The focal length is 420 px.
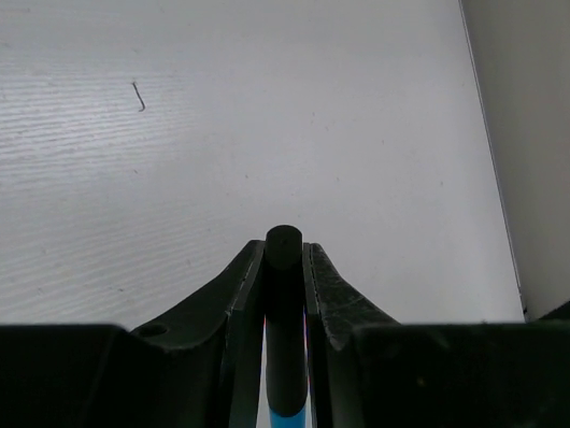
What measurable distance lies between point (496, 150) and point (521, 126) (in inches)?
2.01

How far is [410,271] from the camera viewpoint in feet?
1.433

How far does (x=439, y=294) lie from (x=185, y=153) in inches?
13.31

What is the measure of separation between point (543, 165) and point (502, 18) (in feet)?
0.778

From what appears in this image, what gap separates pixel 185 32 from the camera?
280 mm

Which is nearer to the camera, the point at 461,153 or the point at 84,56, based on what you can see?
the point at 84,56

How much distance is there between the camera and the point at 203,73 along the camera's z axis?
0.940 ft

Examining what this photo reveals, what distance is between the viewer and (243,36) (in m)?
0.314

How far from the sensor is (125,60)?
0.819 feet

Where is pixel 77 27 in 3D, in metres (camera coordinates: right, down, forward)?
(-0.115, -0.104, 0.233)

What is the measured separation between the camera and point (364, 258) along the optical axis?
0.386 metres

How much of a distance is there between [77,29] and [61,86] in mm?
36

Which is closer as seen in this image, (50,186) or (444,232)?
(50,186)

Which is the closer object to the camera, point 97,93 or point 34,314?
point 34,314

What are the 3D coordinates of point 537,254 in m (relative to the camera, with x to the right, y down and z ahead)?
(0.419, 0.067, 0.680)

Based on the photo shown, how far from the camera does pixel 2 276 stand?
0.200 meters

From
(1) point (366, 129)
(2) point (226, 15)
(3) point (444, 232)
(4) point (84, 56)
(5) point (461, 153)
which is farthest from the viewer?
(5) point (461, 153)

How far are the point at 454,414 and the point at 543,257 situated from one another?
30.25 inches

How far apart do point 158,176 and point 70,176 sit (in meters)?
0.050

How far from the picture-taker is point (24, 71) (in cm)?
21.3

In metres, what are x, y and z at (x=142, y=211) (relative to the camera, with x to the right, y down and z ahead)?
(-0.083, -0.002, 0.249)

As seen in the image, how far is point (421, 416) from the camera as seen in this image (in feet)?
0.098

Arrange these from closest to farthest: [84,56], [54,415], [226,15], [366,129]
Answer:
[54,415] < [84,56] < [226,15] < [366,129]
